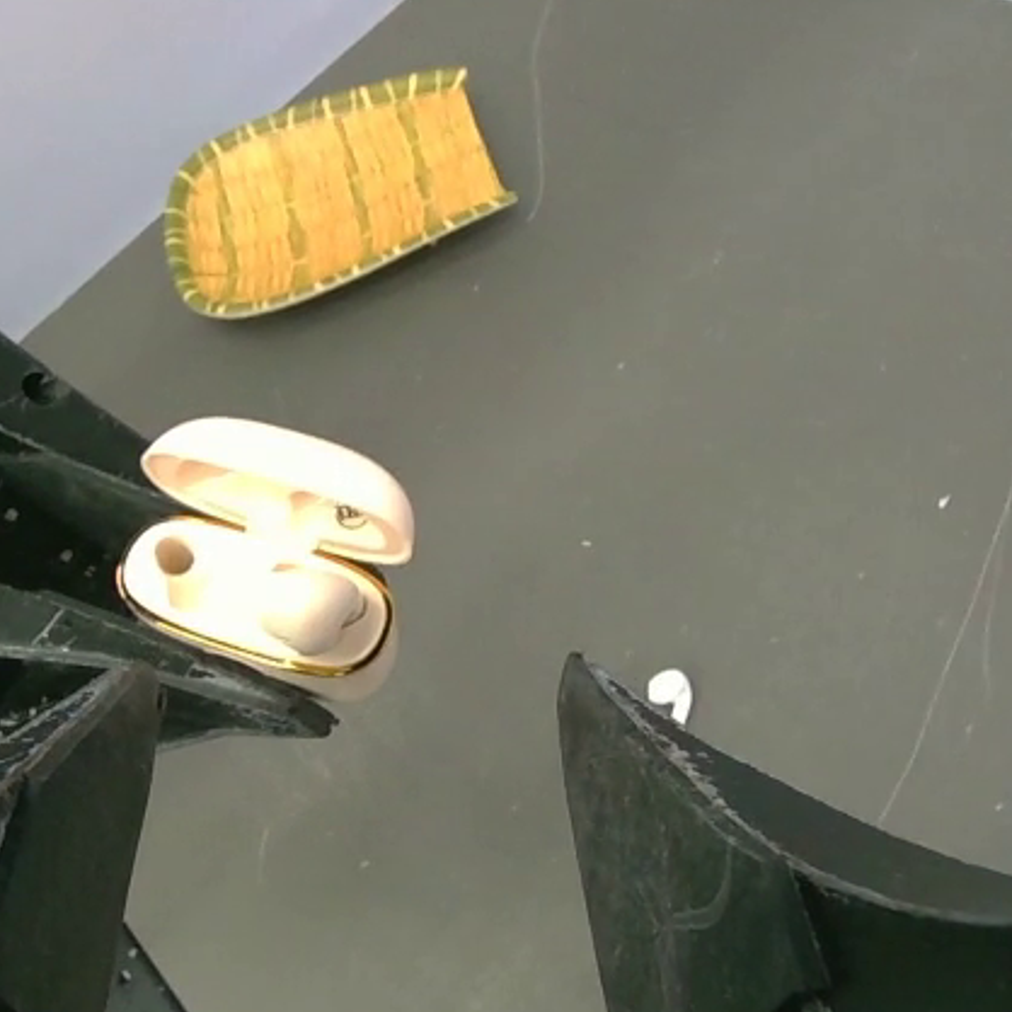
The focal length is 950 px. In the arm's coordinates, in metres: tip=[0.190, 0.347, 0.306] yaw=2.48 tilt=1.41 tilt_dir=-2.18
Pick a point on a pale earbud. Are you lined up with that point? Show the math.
Pale earbud: pixel (311, 606)
Where the gripper would land if it went straight down: (557, 946)
Error right in the picture ≈ -0.011 m
Error up in the picture ≈ 0.017 m
Picture right, in the arm's axes = (cos(yaw), sin(yaw)) = (cos(2.48), sin(2.48)) = (-0.789, 0.614)
Picture up, in the arm's axes = (-sin(yaw), cos(yaw)) = (-0.614, -0.789)
Move = error right * picture right + error up * picture up = -0.011 * (-0.789, 0.614) + 0.017 * (-0.614, -0.789) = (-0.002, -0.020) m
Target = tip + move = (0.190, 0.347) + (-0.002, -0.020) = (0.188, 0.327) m
Length of the move = sqrt((-0.002)^2 + (-0.020)^2) = 0.02010 m
Lined up (within 0.02 m)? 0.02010 >= 0.02, so no
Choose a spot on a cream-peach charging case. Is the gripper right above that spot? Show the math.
Cream-peach charging case: pixel (289, 502)
Where the gripper would land if it went straight down: (557, 946)
Error right in the picture ≈ -0.015 m
Error up in the picture ≈ 0.039 m
Picture right, in the arm's axes = (cos(yaw), sin(yaw)) = (cos(2.48), sin(2.48)) = (-0.789, 0.614)
Picture up, in the arm's axes = (-sin(yaw), cos(yaw)) = (-0.614, -0.789)
Move = error right * picture right + error up * picture up = -0.015 * (-0.789, 0.614) + 0.039 * (-0.614, -0.789) = (-0.012, -0.040) m
Target = tip + move = (0.190, 0.347) + (-0.012, -0.040) = (0.178, 0.307) m
Length of the move = sqrt((-0.012)^2 + (-0.040)^2) = 0.042 m
Lined up (within 0.02 m)? 0.042 >= 0.02, so no
